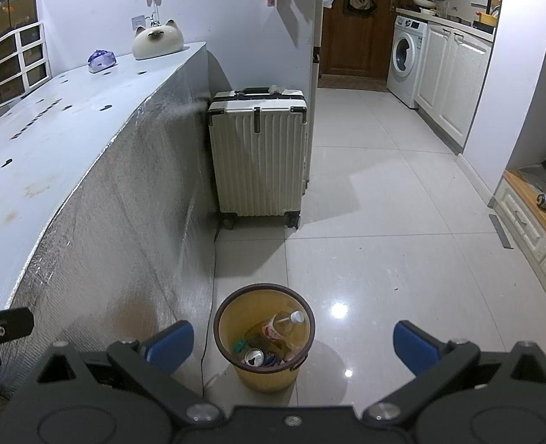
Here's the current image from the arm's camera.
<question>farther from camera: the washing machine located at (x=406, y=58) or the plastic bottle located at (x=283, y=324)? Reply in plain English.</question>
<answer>The washing machine is more distant.</answer>
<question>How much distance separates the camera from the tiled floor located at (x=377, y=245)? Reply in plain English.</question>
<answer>Its depth is about 125.4 centimeters.</answer>
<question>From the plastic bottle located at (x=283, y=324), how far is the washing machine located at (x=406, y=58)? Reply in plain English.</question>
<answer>roughly 260.8 centimeters</answer>
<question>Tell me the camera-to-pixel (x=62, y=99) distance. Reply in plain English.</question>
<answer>I'd say 65.1 centimeters.</answer>
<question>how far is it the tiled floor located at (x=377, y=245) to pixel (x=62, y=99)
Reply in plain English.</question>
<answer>Close to 126.1 centimeters.</answer>
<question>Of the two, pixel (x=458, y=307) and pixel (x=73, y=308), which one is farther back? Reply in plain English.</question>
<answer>Pixel (x=458, y=307), by depth.</answer>
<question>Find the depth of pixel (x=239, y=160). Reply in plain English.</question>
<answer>Depth: 112.6 centimeters.</answer>
